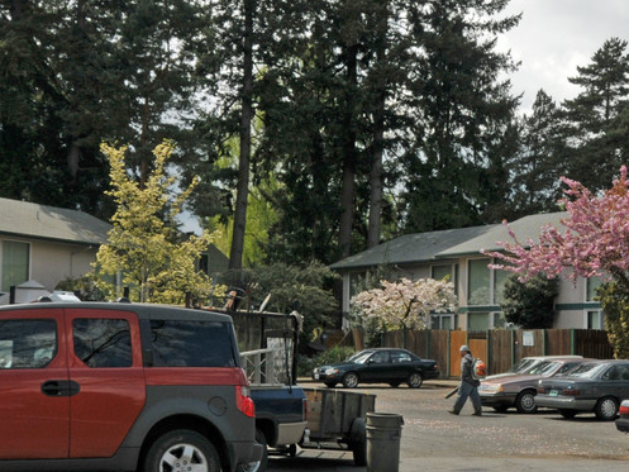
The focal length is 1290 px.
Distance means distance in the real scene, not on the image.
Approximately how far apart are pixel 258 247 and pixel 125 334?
195 ft

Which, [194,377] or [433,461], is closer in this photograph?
[194,377]

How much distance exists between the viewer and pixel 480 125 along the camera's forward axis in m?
67.8

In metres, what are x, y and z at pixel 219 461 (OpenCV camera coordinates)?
(-0.93, 2.21, 12.80)

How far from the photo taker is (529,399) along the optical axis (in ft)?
106

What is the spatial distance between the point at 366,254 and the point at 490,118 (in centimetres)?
1177

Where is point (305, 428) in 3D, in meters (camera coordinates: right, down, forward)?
(-0.13, 2.73, 18.50)

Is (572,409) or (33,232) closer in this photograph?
(572,409)

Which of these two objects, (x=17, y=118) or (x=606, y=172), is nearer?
(x=17, y=118)

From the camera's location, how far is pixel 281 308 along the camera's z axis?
178ft

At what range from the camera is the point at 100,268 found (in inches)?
1670

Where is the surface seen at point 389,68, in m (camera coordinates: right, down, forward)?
(3.72, -8.32, 63.65)

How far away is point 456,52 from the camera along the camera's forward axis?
213 ft

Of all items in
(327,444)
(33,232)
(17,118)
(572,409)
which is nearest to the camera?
(327,444)

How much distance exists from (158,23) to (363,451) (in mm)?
41499

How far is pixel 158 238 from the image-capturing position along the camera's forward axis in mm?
39317

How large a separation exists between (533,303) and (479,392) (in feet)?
55.1

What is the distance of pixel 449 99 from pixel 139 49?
17.2m

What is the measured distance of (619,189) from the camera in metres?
40.1

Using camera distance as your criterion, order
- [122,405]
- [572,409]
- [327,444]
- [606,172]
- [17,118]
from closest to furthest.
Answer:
[122,405]
[327,444]
[572,409]
[17,118]
[606,172]

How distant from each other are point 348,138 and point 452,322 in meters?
15.2

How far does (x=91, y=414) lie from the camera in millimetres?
12153

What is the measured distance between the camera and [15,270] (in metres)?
45.0
